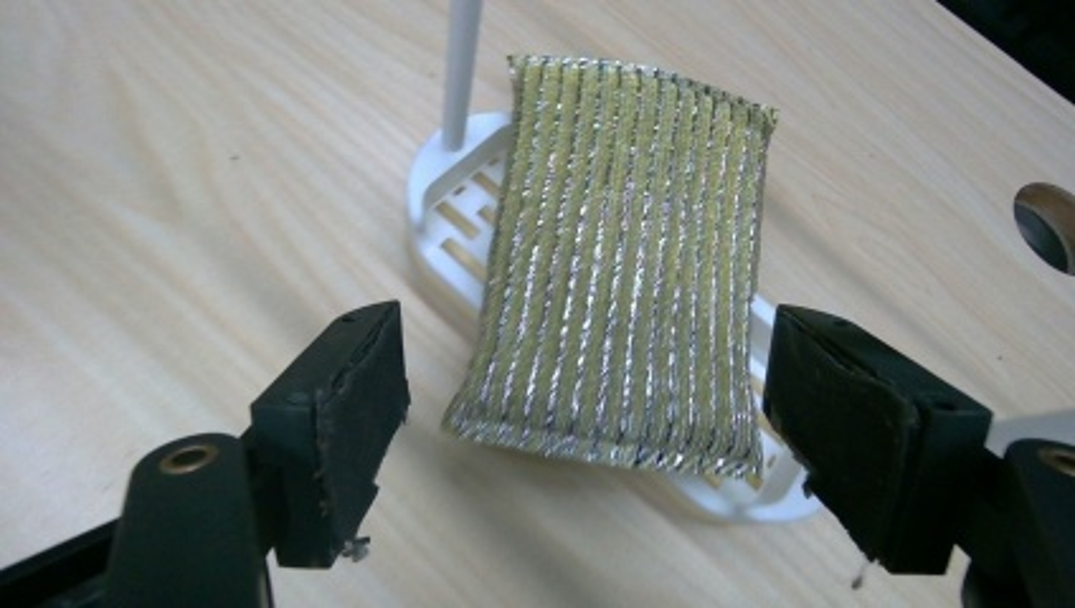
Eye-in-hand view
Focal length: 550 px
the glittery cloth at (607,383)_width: 8 cm.
